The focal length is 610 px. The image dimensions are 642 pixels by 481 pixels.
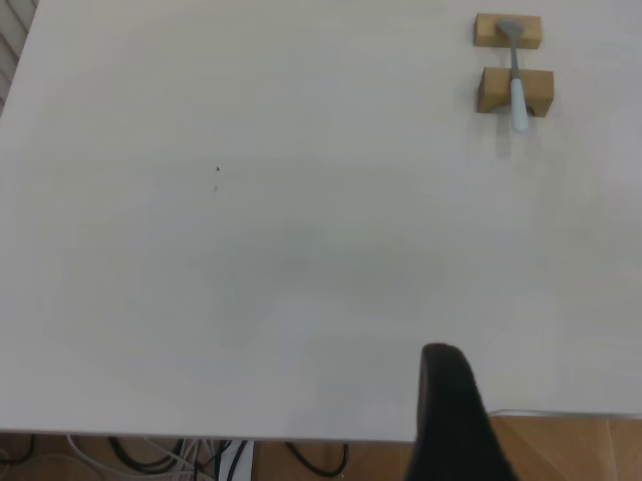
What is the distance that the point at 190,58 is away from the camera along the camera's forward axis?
2.029 ft

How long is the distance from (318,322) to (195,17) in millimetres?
360

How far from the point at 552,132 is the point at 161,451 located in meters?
1.116

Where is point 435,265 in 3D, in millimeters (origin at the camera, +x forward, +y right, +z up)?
(509, 89, -14)

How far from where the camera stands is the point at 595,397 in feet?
1.499

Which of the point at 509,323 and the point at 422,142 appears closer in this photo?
the point at 509,323

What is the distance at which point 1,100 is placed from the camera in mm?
626

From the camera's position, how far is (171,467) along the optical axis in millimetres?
1333

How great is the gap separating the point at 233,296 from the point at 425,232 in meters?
0.170

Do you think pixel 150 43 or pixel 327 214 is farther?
pixel 150 43

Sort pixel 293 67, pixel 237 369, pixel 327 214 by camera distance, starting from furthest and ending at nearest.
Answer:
1. pixel 293 67
2. pixel 327 214
3. pixel 237 369

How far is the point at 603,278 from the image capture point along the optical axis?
0.498m

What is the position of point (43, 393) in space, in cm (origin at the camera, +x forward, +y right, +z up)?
(47.6, -21.8, -11.2)

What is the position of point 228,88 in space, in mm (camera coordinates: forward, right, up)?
(600, -97, 155)

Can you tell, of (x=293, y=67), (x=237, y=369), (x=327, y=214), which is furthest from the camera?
(x=293, y=67)

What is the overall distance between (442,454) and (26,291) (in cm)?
50.3

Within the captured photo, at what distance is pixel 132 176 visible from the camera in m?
0.560

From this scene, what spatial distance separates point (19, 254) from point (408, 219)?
1.096ft

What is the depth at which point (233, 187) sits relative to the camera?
1.806 ft

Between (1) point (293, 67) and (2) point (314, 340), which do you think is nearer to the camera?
(2) point (314, 340)

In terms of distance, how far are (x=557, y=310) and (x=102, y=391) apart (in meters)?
0.358

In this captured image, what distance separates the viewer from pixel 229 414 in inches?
18.22

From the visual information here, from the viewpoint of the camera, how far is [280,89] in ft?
1.956
